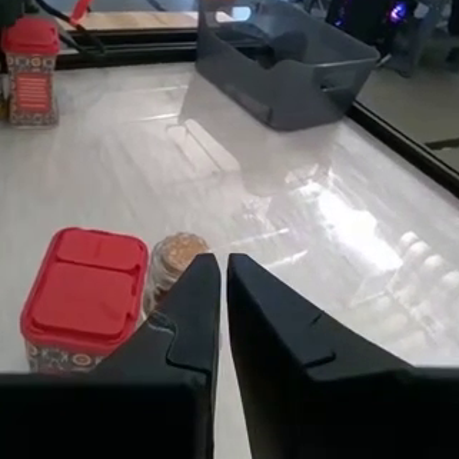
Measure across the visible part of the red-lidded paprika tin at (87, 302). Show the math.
Actual size ≈ 4.9 cm
Edges: (29, 294), (140, 311)
Apparent size = √((140 − 29)² + (311 − 294)²) = 112 px
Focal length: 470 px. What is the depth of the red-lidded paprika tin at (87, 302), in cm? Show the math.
Distance = focal length × actual size / apparent size = 470 × 4.9 / 112 = 20.6 cm
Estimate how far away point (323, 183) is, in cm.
45.9
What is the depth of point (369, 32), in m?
3.326
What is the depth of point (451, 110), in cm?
292.0
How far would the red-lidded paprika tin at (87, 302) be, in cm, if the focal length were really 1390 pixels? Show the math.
Distance = focal length × actual size / apparent size = 1390 × 4.9 / 112 = 60.8 cm
